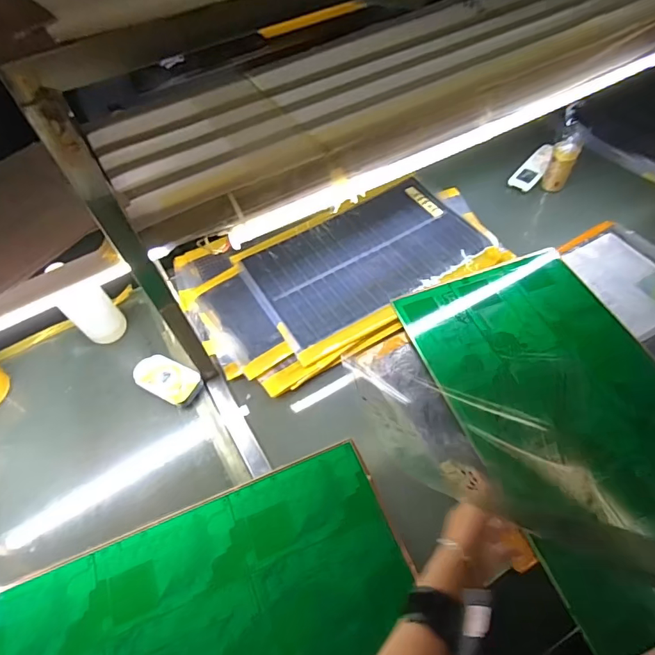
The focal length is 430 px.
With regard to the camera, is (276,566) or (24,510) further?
(24,510)

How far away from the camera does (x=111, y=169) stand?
0.60 m

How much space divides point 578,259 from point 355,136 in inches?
21.17

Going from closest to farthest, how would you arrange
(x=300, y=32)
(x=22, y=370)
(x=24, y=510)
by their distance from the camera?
(x=24, y=510) < (x=22, y=370) < (x=300, y=32)

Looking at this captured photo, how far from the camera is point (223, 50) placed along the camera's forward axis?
57.29 inches

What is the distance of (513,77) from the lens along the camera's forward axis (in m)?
0.66

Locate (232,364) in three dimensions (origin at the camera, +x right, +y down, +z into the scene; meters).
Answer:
(-0.166, 0.068, 0.753)

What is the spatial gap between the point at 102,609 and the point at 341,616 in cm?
31.5

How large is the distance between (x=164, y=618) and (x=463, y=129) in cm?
79.8

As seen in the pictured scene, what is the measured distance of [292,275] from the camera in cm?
86.3

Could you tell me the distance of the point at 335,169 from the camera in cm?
58.3

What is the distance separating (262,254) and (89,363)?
0.38 metres

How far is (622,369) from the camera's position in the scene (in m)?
0.69

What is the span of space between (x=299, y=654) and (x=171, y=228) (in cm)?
54.8

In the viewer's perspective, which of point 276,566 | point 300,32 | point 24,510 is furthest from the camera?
point 300,32

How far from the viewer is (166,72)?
1.52m

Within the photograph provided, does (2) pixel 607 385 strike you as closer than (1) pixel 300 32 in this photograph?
Yes

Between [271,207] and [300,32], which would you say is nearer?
[271,207]

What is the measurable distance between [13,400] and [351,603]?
0.67 meters

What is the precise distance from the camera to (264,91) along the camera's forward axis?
0.70m

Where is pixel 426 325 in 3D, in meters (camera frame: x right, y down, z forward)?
(0.235, -0.002, 0.997)

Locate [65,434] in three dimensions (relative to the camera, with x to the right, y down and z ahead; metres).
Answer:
(-0.436, 0.180, 0.709)

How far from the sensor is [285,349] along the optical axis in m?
0.76
